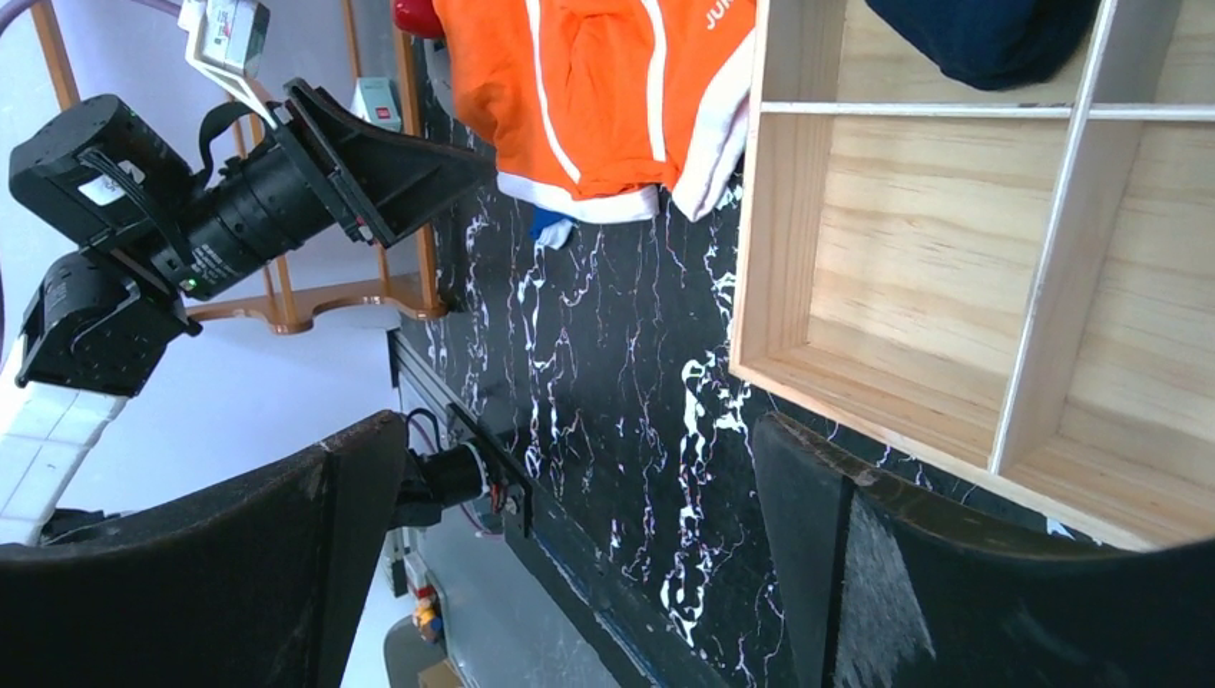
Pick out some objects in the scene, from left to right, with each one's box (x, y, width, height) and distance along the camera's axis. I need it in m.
wooden rack: [32, 0, 415, 335]; 0.631 m
orange hoodie: [434, 0, 321, 224]; 0.356 m
blue cloth: [529, 206, 46, 43]; 0.465 m
wooden compartment box: [731, 0, 484, 549]; 0.222 m
dark blue cloth: [867, 0, 232, 90]; 0.180 m

